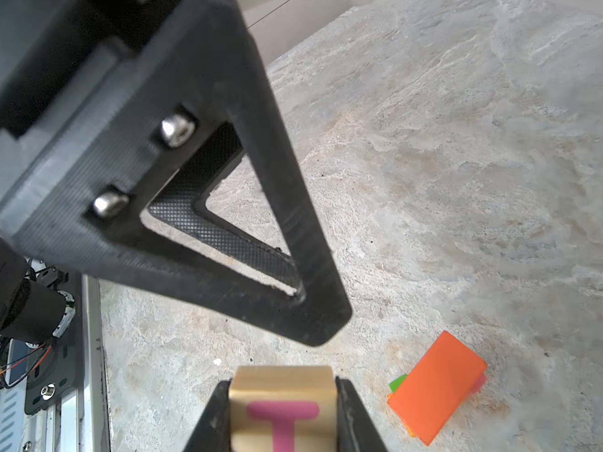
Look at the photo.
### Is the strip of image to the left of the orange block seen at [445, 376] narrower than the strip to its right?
no

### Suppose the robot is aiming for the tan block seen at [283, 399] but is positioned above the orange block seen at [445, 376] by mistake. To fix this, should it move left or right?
left

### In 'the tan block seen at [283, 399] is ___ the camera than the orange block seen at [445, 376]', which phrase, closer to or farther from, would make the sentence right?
closer to

